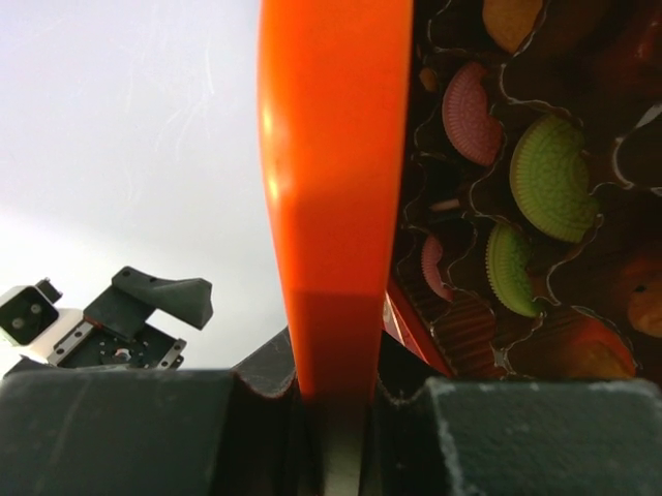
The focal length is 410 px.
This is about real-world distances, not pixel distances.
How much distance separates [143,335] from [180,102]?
0.394 meters

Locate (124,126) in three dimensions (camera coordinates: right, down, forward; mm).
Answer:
(-328, -195, 616)

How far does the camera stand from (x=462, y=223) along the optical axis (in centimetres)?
18.7

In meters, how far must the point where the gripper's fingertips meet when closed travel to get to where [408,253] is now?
0.104

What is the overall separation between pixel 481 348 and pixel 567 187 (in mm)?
102

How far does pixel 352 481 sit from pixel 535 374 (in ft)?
0.359

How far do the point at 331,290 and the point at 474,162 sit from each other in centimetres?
13.0

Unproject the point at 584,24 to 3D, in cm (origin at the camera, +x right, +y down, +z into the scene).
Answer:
(7.4, -7.0, 12.1)

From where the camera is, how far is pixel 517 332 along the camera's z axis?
0.536 ft

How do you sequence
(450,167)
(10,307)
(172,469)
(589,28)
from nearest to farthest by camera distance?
(172,469)
(589,28)
(450,167)
(10,307)

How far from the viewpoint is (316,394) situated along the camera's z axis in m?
0.076

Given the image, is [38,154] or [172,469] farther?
[38,154]

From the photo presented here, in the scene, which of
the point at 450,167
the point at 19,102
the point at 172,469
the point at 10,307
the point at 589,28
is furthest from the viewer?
the point at 19,102

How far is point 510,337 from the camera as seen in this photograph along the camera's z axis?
165mm

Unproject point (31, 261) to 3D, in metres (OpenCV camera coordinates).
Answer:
(-0.513, 0.013, 0.670)

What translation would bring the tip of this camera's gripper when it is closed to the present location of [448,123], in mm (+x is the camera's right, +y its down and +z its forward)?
(46, -72, 18)

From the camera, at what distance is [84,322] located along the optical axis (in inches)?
14.68

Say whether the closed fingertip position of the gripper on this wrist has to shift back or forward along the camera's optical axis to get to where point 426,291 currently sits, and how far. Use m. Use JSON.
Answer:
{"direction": "forward", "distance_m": 0.078}

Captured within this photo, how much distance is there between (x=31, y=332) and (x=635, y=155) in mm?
440

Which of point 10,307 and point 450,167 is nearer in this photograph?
point 450,167

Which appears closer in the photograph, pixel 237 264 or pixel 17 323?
pixel 17 323

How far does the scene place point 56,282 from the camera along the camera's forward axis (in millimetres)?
697

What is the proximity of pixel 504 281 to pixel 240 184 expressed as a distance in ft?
2.019

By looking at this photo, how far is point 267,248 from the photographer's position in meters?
0.783

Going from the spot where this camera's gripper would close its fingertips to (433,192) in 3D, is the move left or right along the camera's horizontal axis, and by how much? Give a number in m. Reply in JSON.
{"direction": "right", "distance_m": 0.047}

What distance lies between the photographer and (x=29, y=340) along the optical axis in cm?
35.5

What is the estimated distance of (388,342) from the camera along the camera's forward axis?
0.099 metres
